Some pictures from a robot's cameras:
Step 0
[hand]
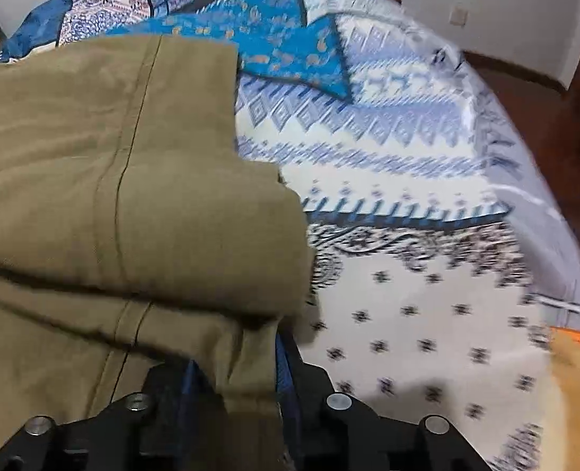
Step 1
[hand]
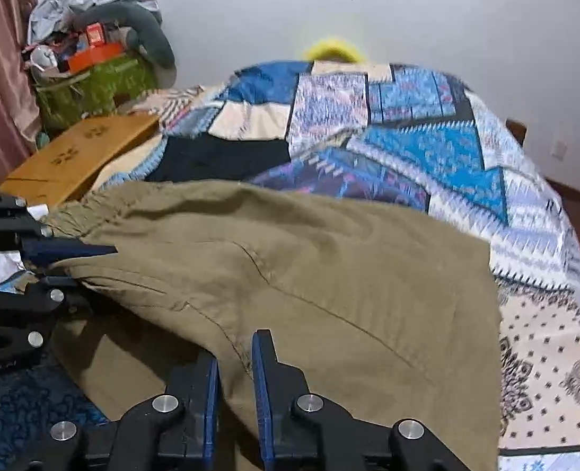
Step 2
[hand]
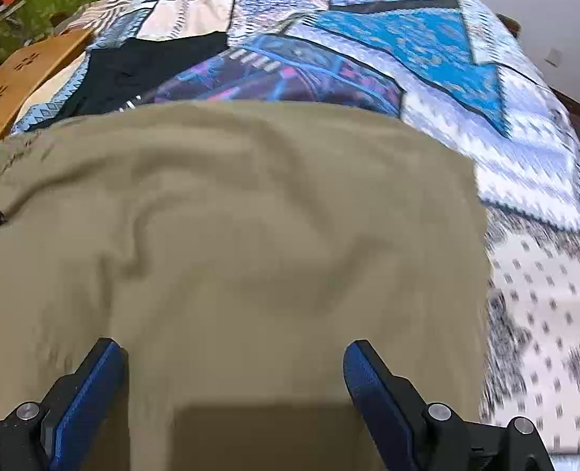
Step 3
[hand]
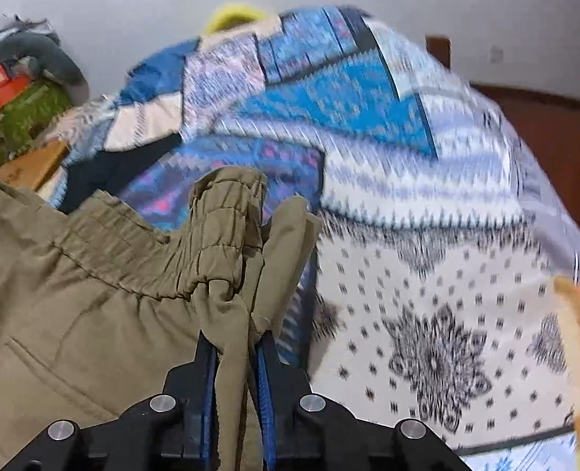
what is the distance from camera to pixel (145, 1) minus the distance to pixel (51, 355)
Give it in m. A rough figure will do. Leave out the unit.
0.98
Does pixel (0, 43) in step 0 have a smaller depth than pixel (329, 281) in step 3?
nope
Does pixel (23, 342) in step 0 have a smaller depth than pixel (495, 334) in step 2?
yep
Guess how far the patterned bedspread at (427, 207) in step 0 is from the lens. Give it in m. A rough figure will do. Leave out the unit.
0.18
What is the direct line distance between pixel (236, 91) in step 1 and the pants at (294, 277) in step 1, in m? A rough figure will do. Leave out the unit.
0.68
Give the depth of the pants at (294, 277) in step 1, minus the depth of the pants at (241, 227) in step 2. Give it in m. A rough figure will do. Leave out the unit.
0.05
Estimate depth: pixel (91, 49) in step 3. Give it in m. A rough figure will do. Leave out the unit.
1.24
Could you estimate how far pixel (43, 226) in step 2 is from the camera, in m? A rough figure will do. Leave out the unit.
0.13
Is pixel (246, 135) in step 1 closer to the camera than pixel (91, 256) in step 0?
nope
